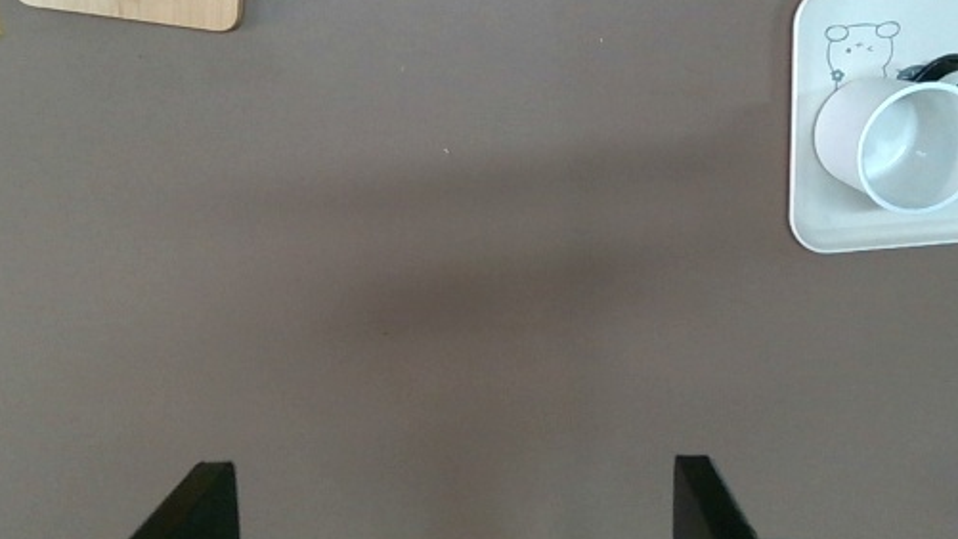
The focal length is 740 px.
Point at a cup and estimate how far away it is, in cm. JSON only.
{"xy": [907, 140], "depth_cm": 60.0}
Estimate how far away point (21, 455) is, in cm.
63.2
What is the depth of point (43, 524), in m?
0.65
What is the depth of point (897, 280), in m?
0.63
